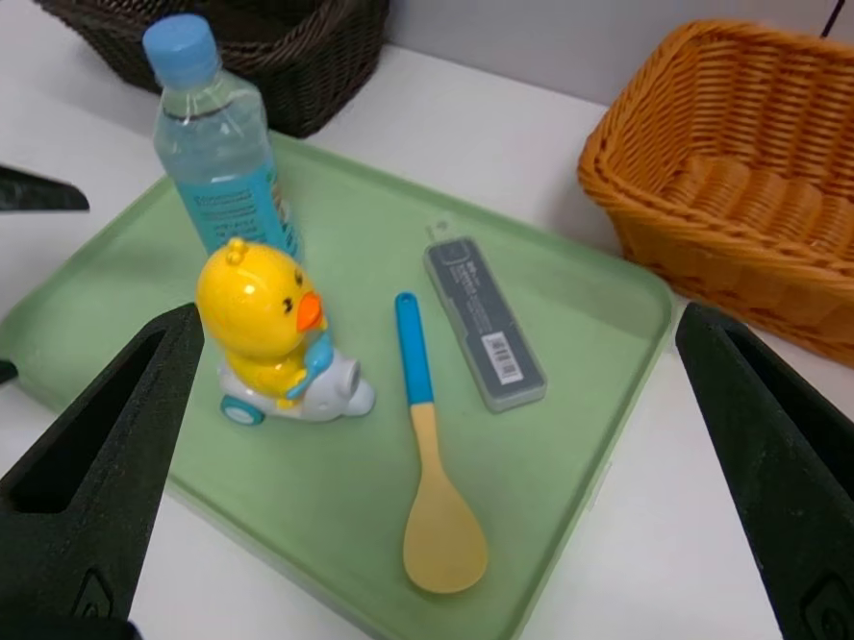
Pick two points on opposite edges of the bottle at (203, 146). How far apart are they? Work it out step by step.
Real size ≈ 5.8 cm
Endpoints: (160, 158), (267, 130)
Size in pixels = √((267 - 160)² + (158 - 130)²) = 111 px
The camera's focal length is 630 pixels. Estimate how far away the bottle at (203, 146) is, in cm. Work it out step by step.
Depth = focal length · real size / size in pixels = 630 · 5.8 / 111 = 32.9 cm
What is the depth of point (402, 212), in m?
0.454
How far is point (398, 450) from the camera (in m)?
0.350
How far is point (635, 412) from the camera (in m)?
0.352
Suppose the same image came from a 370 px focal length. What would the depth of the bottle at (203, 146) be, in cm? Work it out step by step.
Depth = focal length · real size / size in pixels = 370 · 5.8 / 111 = 19.3 cm
